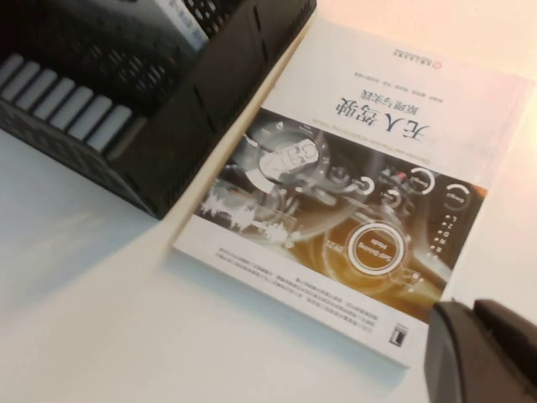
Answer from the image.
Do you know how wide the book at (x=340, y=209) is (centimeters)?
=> 18.3
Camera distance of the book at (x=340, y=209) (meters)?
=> 0.366
